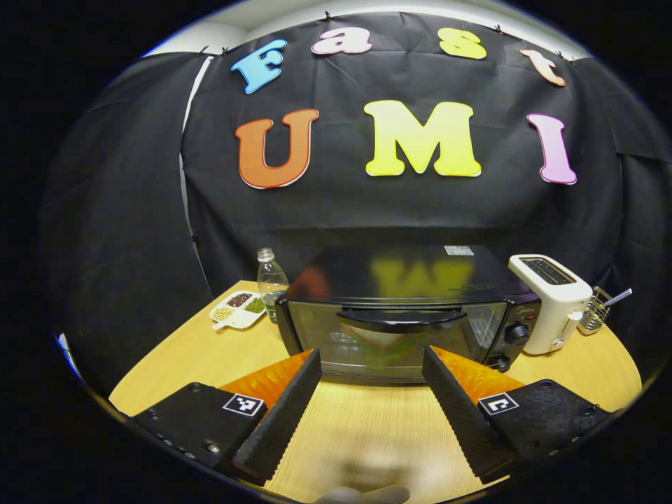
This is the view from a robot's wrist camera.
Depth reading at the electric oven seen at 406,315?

approx. 20.4 cm

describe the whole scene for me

A fisheye view shows a two-jaw gripper over a light wood table with a black toaster oven in the middle. A bottle and a divided dish of food are to its left, and a white toaster and a wire holder are to its right. Behind it all hangs a black cloth with colorful letters reading "Fast UMI".

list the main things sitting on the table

toaster oven, white toaster, plastic bottle, divided food dish, wire holder

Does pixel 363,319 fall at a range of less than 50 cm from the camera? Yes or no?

yes

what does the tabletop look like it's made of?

light wood or wood laminate

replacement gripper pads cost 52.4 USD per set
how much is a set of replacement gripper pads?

52.4 USD

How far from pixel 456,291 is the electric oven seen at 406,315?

approx. 6.8 cm

